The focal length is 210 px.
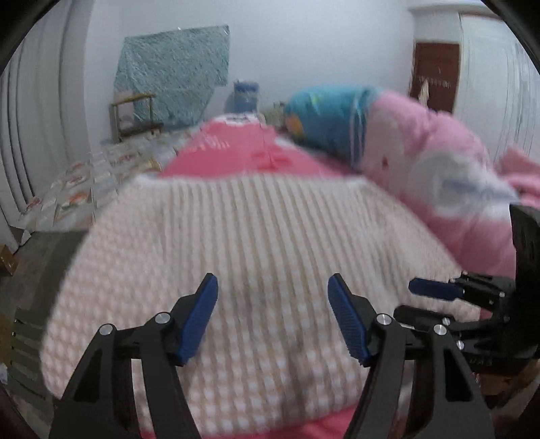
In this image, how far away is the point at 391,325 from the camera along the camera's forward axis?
0.07 meters

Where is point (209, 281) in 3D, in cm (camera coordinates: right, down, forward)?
(-3.3, 3.1, 10.8)

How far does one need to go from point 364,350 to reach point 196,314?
72 millimetres

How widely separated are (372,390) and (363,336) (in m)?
0.03

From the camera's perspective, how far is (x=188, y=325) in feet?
0.24

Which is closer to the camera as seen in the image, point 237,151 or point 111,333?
point 111,333

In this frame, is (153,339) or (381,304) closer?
(153,339)

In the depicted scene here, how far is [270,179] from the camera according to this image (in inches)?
9.81

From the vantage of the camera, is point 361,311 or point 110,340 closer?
point 110,340

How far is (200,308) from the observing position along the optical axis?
0.293ft

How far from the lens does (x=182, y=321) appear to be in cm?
7.5

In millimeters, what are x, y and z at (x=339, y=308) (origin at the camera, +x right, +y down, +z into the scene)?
(35, 42, 96)

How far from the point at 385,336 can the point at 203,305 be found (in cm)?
8.2

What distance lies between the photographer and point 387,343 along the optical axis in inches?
2.27

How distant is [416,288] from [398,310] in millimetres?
44

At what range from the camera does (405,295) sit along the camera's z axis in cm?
16.1

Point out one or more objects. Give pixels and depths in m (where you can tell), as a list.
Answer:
- cream knit garment [253,230]
- pink bed sheet [236,152]: 0.622 m
- heaped pink quilt [421,152]
- teal cloth [176,68]

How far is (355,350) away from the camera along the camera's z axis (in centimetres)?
6.7
